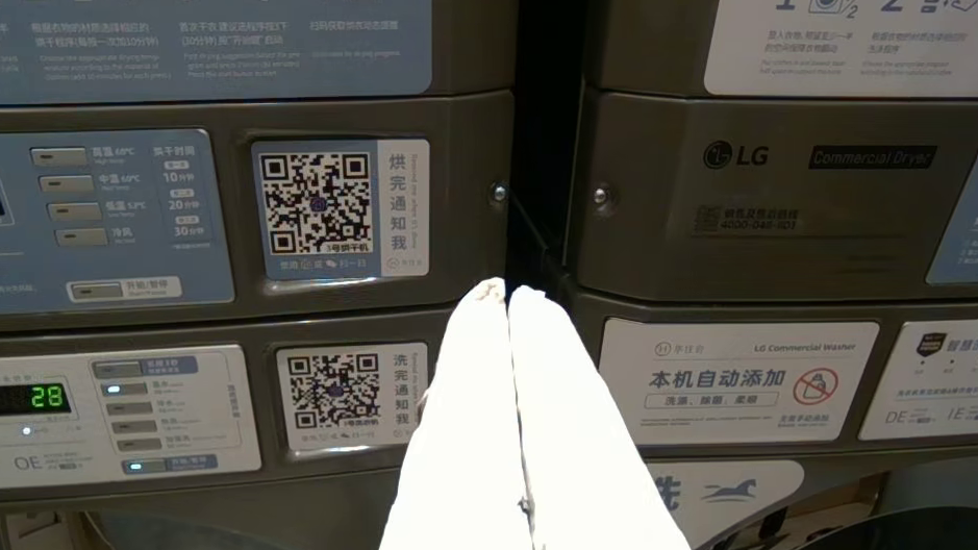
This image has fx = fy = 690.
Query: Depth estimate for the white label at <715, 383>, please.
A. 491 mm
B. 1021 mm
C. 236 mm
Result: A. 491 mm
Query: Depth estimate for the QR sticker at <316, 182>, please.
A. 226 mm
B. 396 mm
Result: B. 396 mm
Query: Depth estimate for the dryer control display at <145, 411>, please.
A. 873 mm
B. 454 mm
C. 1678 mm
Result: B. 454 mm
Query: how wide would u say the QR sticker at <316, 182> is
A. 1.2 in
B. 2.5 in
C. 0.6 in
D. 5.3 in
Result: B. 2.5 in
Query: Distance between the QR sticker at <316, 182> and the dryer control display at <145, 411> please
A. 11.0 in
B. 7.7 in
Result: B. 7.7 in
